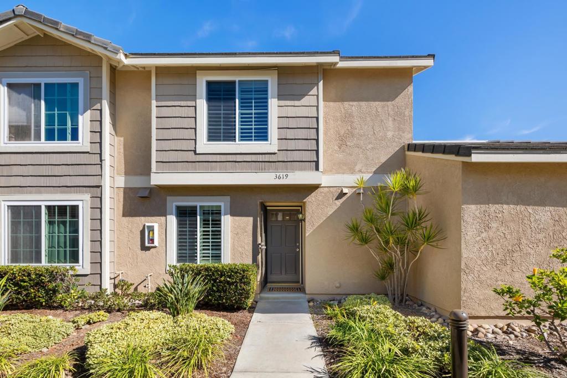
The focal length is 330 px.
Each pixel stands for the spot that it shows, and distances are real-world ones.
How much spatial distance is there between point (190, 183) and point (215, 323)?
354cm

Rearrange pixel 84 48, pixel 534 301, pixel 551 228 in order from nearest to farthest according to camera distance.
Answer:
1. pixel 534 301
2. pixel 551 228
3. pixel 84 48

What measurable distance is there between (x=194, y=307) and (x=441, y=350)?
4760 millimetres

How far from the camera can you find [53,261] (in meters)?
7.87

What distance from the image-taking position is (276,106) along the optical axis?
26.3ft

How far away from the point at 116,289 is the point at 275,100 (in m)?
6.01

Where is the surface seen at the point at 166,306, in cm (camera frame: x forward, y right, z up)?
(653, -231, -233)

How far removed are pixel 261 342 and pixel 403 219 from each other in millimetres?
3975

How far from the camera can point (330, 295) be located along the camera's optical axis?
817 cm

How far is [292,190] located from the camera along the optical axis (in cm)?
826

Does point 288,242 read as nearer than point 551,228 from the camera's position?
No

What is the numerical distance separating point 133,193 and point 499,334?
845cm

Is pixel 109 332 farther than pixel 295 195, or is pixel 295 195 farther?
pixel 295 195

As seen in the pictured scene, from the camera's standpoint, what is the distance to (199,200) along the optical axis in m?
8.19

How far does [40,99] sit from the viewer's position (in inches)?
313

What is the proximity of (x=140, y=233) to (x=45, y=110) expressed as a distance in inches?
147

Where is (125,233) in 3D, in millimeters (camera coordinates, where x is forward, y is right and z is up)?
(8258, -3967, -1112)

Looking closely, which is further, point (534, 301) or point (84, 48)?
point (84, 48)

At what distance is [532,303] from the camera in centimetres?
462

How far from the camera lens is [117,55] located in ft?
25.0

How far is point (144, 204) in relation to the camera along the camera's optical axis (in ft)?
27.1

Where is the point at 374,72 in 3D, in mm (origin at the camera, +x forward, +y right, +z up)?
(8430, 2319, 2993)

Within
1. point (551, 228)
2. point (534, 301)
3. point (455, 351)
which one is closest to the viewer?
point (455, 351)
